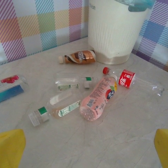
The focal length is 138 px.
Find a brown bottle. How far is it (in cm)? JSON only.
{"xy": [78, 57], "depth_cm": 60.0}
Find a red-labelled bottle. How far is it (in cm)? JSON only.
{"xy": [129, 78], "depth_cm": 51.7}
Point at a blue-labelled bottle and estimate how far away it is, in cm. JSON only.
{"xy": [5, 89], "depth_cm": 43.4}
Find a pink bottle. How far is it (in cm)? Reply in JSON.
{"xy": [99, 98], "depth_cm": 41.8}
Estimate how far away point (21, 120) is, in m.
0.406
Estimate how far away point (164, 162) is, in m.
0.083
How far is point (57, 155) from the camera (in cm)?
34.4
